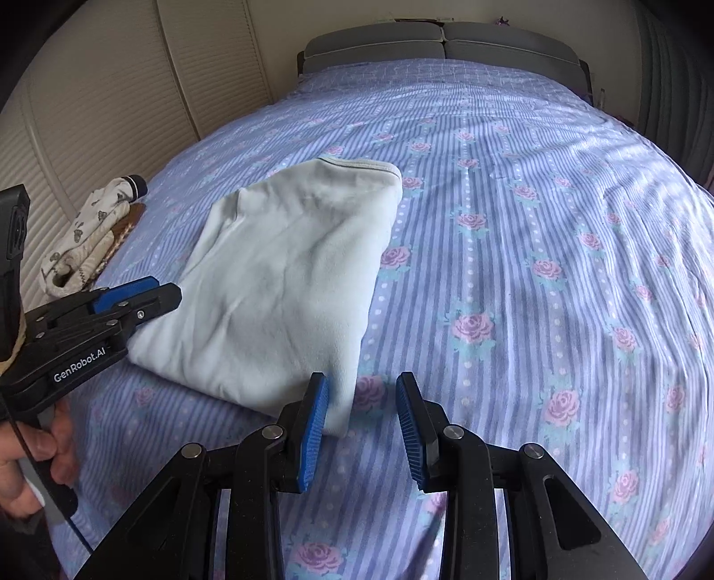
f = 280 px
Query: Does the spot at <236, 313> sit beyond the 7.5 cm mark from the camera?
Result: Yes
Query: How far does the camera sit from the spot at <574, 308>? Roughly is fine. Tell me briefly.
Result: Estimated at 12 cm.
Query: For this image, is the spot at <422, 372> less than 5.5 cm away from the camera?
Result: No
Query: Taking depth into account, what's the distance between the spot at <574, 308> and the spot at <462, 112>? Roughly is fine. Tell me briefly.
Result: Roughly 40 cm in a straight line.
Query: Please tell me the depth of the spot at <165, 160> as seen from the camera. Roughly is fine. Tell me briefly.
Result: Estimated at 106 cm.
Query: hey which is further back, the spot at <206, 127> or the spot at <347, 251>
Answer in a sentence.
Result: The spot at <206, 127>, it's more distant.
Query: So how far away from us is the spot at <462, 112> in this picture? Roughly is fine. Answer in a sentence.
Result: I'd estimate 35 cm.
